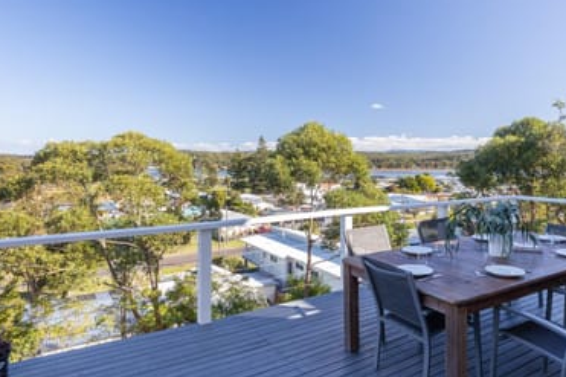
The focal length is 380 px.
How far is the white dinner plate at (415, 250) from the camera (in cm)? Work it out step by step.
Edges: (400, 250), (433, 250)
True span ≈ 25.7 cm
Apparent span = 433 - 400 = 33 px
Depth = focal length × true span / apparent span = 380 × 25.7 / 33 = 295.9 cm
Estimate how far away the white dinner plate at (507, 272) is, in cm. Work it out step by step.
Edges: (483, 269), (526, 272)
True span ≈ 27.0 cm
Apparent span = √((526 - 483)² + (272 - 269)²) = 43 px
Depth = focal length × true span / apparent span = 380 × 27.0 / 43 = 238.6 cm
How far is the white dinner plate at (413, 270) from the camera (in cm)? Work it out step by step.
Edges: (398, 268), (433, 269)
True span ≈ 22.9 cm
Apparent span = √((433 - 398)² + (269 - 268)²) = 35 px
Depth = focal length × true span / apparent span = 380 × 22.9 / 35 = 248.6 cm
